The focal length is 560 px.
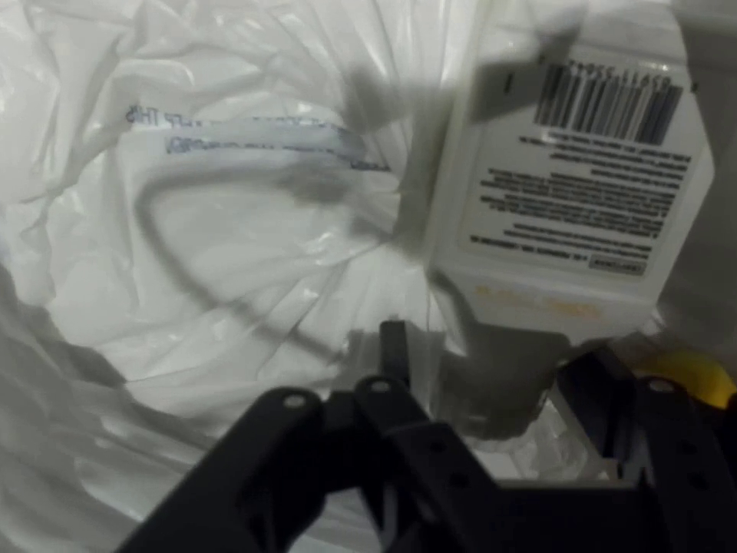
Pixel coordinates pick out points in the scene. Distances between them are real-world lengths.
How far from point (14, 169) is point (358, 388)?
0.121 meters

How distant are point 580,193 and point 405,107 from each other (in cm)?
5.0

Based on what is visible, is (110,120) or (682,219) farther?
(110,120)

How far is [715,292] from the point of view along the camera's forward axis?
150mm

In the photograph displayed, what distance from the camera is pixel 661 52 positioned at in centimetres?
10.6

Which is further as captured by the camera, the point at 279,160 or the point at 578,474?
the point at 578,474

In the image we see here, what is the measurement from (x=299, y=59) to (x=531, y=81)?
0.194 feet

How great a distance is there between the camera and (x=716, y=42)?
10.6 centimetres

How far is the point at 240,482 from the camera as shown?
0.308ft

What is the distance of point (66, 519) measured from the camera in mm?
172

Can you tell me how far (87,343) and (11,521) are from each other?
0.057 m

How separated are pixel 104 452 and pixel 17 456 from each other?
0.032 meters

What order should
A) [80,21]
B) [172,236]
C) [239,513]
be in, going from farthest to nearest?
1. [172,236]
2. [80,21]
3. [239,513]

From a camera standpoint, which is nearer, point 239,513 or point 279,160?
point 239,513

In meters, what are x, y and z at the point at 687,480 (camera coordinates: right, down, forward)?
(0.050, 0.032, 0.087)

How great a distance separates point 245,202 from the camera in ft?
0.525

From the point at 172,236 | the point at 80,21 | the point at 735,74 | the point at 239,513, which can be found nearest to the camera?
the point at 239,513

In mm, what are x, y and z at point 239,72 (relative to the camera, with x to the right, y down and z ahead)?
(-32, -51, 141)

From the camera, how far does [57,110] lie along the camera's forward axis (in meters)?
0.157

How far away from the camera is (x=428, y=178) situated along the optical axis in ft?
0.494

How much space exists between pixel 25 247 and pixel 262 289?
0.243ft

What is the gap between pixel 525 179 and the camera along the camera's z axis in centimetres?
11.9

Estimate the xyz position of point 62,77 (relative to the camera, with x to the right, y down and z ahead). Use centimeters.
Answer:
(-8.1, -5.3, 15.2)
